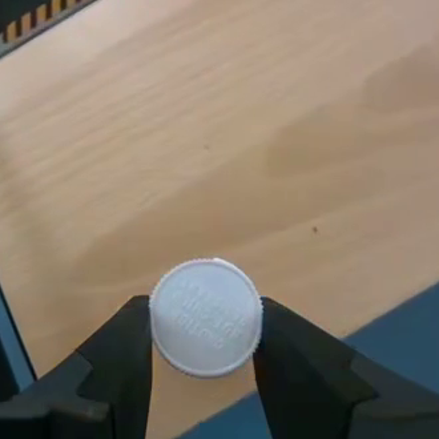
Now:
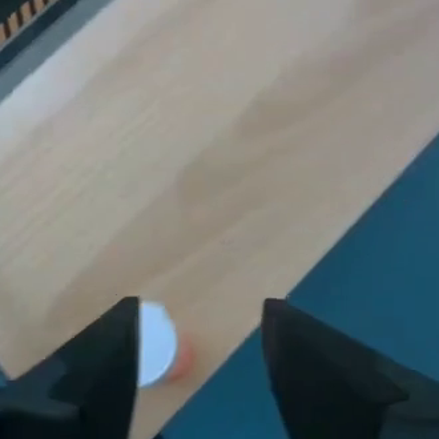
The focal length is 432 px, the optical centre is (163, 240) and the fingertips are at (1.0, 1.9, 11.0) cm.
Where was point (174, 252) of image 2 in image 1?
[252, 227]
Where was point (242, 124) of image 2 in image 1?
[368, 93]
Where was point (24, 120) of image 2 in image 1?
[103, 34]
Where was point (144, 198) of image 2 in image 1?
[228, 154]
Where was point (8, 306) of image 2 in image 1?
[35, 241]
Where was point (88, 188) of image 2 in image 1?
[162, 126]
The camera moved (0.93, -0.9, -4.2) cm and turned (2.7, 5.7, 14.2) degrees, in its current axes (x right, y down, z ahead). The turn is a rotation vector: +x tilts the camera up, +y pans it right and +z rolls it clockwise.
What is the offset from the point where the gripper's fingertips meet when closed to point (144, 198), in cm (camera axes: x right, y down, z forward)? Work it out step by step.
Match in image 1: (228, 154)
Lens distortion: small
Without the rotation = (228, 154) rotated by (-2.7, -5.7, -14.2) degrees = (164, 168)
Parallax in y = 168 - 198 = -30 px
Pixels from centre = 168 - 240 = -72 px
Depth = (focal length * move down - pixels from centre * move ahead) / parallax = (432 * (-0.9) - (-72) * (-4.2)) / (-30) = (-388.8 - 302.4) / (-30) = -691.2 / (-30) = 23.0 cm
Right of the camera = (x - centre x) * depth / focal length = (144 - 163) * 23.0 / 432 = -1.0 cm
Down from the camera = (y - centre y) * depth / focal length = (198 - 240) * 23.0 / 432 = -2.2 cm
From the fingertips = (right, down, depth) - fingertips = (-1.0, -2.2, 23.0) - (1.0, 1.9, 11.0) = (-2.0, -4.1, 12.0) cm
Between the fingers? no
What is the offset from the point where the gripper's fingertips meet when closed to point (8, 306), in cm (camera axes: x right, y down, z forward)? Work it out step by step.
Match in image 1: (35, 241)
Lens distortion: small
Without the rotation = (35, 241) rotated by (-2.7, -5.7, -14.2) degrees = (-6, 300)
Parallax in x = -6 - 8 = -14 px
Pixels from centre = -6 - 163 = -169 px
Depth = (focal length * move right - pixels from centre * move ahead) / parallax = (432 * 0.93 - (-169) * (-4.2)) / (-14) = (401.76 - 709.8) / (-14) = -308.04 / (-14) = 22.0 cm
Right of the camera = (x - centre x) * depth / focal length = (8 - 163) * 22.0 / 432 = -7.9 cm
Down from the camera = (y - centre y) * depth / focal length = (306 - 240) * 22.0 / 432 = 3.4 cm
From the fingertips = (right, down, depth) - fingertips = (-7.9, 3.4, 22.0) - (1.0, 1.9, 11.0) = (-8.9, 1.5, 11.0) cm
Between the fingers? no
